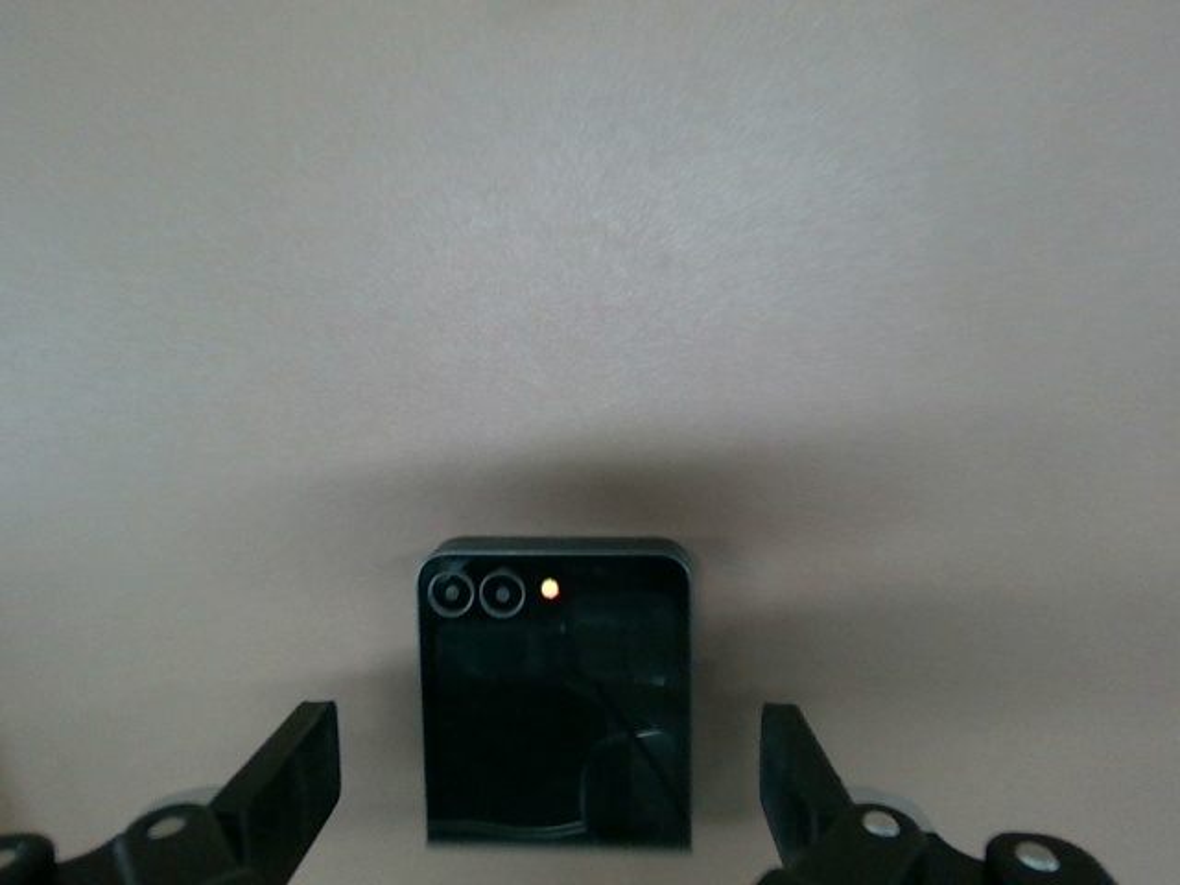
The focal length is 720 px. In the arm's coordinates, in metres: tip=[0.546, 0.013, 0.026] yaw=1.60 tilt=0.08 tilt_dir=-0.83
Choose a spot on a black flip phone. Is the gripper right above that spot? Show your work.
Black flip phone: pixel (555, 710)
Going straight down, the gripper lands at: (555, 702)
Gap right in the image ≈ 0.000 m
Gap up in the image ≈ -0.002 m
Image right, in the arm's axes = (cos(yaw), sin(yaw)) = (cos(1.60), sin(1.60)) = (-0.029, 1.000)
Image up, in the arm's axes = (-sin(yaw), cos(yaw)) = (-1.000, -0.029)
Move = gap right × image right + gap up × image up = 0.000 × (-0.029, 1.000) + (-0.002) × (-1.000, -0.029) = (0.002, 0.000) m
Target = tip + move = (0.546, 0.013) + (0.002, 0.000) = (0.548, 0.013) m
Distance to move = √(0.002² + 0.000²) = 0.002 m
Lined up (within 0.02 m)? 0.002 < 0.02, so yes
